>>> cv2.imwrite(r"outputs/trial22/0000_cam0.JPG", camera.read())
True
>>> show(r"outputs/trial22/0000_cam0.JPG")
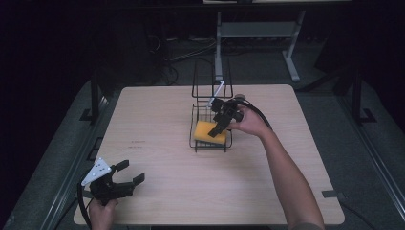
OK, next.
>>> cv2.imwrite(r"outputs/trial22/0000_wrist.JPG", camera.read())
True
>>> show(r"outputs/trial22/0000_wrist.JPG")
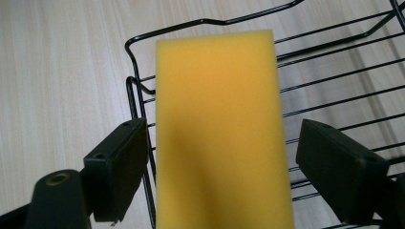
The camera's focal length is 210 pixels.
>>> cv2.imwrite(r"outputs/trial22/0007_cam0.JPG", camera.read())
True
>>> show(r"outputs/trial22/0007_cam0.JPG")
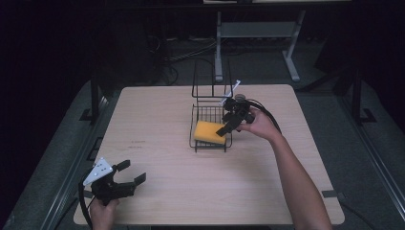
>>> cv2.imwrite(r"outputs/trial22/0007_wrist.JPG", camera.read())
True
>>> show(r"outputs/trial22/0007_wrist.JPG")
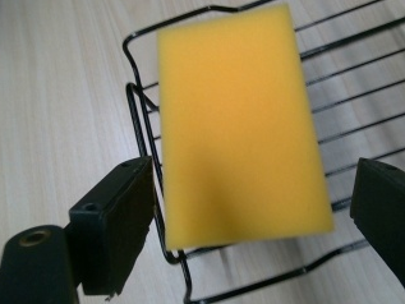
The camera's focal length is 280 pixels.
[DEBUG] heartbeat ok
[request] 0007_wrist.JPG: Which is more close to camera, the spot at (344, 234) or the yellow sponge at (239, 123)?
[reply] The yellow sponge at (239, 123)
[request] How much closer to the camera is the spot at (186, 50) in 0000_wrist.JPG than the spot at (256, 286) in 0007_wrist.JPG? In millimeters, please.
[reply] 47 millimeters
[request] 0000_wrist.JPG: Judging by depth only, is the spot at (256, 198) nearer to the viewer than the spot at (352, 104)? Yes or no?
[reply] Yes
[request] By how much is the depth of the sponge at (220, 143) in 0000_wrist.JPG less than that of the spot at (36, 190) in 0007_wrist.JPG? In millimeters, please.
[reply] 113 millimeters
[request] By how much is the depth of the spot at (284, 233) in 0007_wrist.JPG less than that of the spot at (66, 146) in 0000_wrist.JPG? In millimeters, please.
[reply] 85 millimeters
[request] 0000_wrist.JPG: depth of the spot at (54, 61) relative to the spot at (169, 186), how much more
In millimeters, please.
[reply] 104 millimeters
